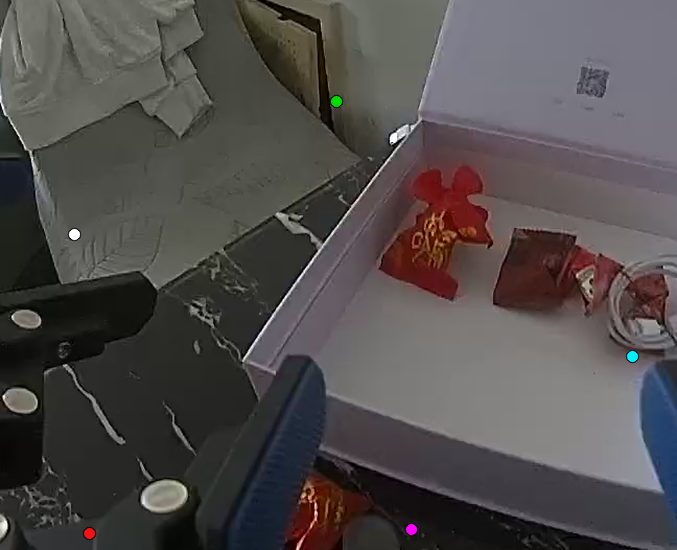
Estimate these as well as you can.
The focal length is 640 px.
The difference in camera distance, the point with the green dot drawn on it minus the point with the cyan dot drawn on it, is 763 millimeters.
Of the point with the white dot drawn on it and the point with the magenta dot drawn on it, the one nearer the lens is the point with the magenta dot drawn on it.
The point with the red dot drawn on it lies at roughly 83 millimeters from the camera.
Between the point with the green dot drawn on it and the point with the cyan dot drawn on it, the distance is 856 millimeters.
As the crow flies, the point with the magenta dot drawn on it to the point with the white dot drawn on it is 734 millimeters.
